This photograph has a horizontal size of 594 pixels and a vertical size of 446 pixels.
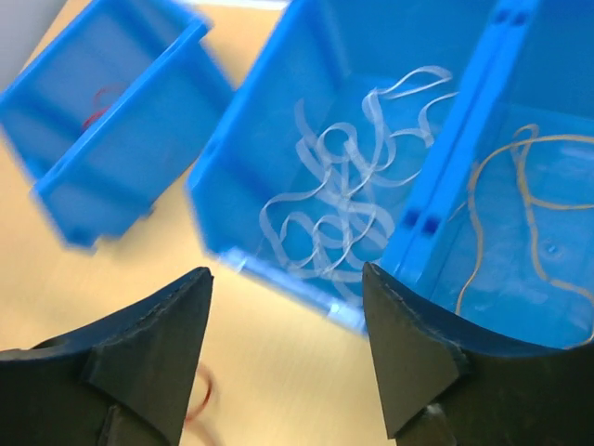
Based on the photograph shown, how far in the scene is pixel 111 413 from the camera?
0.232 ft

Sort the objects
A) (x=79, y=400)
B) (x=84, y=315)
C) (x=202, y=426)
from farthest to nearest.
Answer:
(x=84, y=315) > (x=202, y=426) > (x=79, y=400)

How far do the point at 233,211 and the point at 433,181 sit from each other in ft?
0.507

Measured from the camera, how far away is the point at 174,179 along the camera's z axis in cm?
39.4

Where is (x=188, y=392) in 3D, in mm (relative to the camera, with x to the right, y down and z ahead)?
(-36, 54, 119)

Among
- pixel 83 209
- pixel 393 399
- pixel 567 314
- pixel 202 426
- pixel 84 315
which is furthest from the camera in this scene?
pixel 84 315

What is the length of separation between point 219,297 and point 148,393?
9.90 inches

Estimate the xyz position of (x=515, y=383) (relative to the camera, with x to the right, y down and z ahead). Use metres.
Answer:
(0.028, 0.021, 0.048)

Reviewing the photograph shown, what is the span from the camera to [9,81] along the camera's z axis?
610mm

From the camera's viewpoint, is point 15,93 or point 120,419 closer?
point 120,419

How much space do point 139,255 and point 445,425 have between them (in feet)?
1.207

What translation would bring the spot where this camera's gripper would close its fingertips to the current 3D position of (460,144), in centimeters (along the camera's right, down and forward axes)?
(9.0, -6.1, 4.1)

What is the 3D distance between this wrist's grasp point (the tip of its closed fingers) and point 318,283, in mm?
160

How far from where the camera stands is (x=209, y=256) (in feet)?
1.156

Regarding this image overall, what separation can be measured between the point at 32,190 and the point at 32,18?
50.4 cm

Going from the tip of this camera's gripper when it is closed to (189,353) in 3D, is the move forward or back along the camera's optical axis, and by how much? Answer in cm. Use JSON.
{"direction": "back", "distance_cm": 3.0}

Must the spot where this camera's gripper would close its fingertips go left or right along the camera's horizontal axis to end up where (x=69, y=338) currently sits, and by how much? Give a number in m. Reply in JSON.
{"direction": "left", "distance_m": 0.044}

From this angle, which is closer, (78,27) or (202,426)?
(202,426)

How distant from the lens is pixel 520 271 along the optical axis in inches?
10.23

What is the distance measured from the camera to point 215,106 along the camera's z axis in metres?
0.360

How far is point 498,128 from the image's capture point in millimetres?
280

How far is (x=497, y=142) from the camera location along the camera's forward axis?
29.3 cm

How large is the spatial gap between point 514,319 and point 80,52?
46.0 cm

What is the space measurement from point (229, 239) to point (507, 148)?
0.232m

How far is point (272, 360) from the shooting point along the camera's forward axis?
300 millimetres

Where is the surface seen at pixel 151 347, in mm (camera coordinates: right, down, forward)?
(-36, 30, 89)
